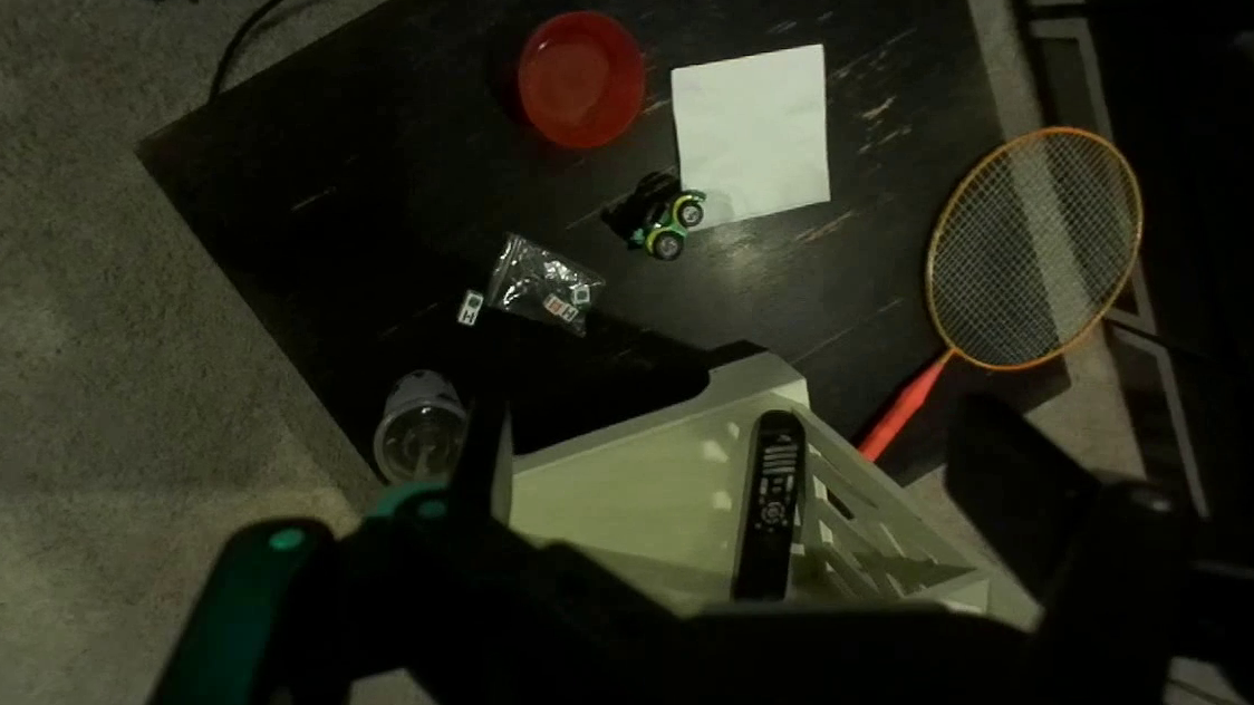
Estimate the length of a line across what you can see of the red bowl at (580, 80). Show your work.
True span ≈ 12.6 cm
Opposite edges: (581, 10), (581, 148)
Span in the image = 148 - 10 = 138 px
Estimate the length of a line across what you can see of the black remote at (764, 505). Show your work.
True span ≈ 6.5 cm
Opposite edges: (743, 503), (802, 510)
Span in the image = √((802 - 743)² + (510 - 503)²) = 59 px
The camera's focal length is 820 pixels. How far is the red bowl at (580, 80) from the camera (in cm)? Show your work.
Distance = focal length × true span / span in the image = 820 × 12.6 / 138 = 74.9 cm
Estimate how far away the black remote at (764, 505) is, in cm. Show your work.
Distance = focal length × true span / span in the image = 820 × 6.5 / 59 = 90.3 cm
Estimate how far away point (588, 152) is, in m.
0.836
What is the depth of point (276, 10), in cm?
109.9
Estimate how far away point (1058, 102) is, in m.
1.381
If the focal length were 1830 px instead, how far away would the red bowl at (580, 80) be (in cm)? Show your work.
Distance = focal length × true span / span in the image = 1830 × 12.6 / 138 = 167.1 cm
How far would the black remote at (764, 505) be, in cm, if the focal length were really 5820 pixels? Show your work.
Distance = focal length × true span / span in the image = 5820 × 6.5 / 59 = 641.2 cm
